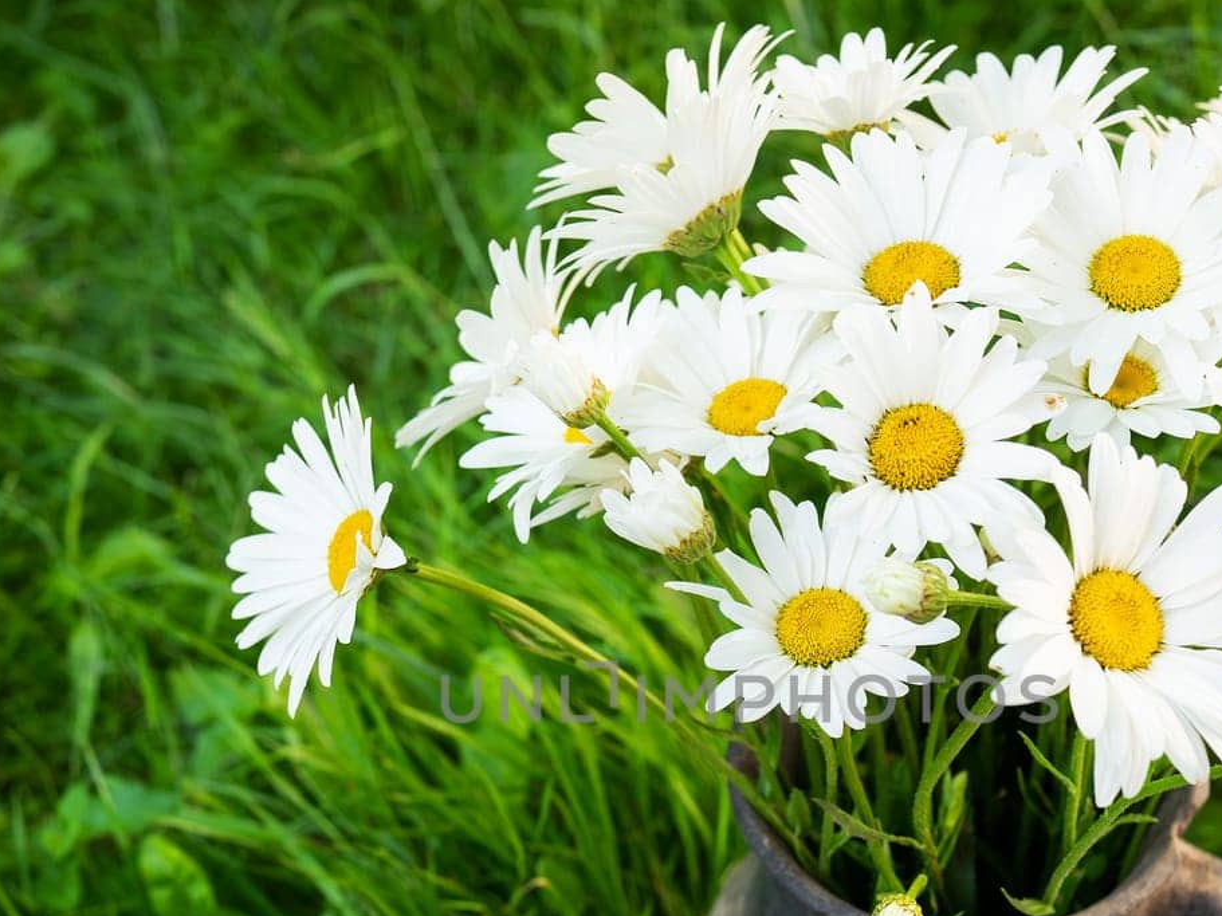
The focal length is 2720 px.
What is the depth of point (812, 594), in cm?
62.3
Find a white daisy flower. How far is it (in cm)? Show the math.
Location: (1138, 621)
Opposite edges: (1104, 445), (1185, 775)
Apparent size = √((1185 - 1104)² + (775 - 445)²) = 340 px
Actual size ≈ 7.4 cm
Depth = focal length × actual size / apparent size = 2720 × 7.4 / 340 = 59.2 cm
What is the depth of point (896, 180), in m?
0.626
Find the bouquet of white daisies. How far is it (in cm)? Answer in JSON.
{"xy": [991, 456], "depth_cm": 60.1}
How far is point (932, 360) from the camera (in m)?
0.604
